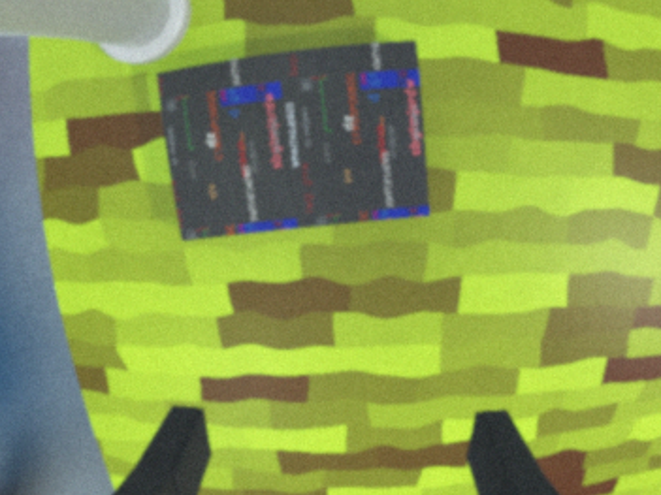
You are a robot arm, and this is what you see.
Does the camera see pixel x=247, y=349 at a greater distance than the book located at x=296, y=140? Write 1 for yes and 0 for no. 1
Give me the range from the camera to pixel x=432, y=473. In centimetres, please. Number only. 51.1
Tell me the distance from the camera to pixel x=298, y=360. In centimetres, please. Number only. 46.7
From this vantage point, how far off is pixel x=113, y=183? In centimetres, please. Number only. 41.8
how far apart pixel x=174, y=300 and the book located at x=296, y=140
In centimetres, please. Number only. 20.3
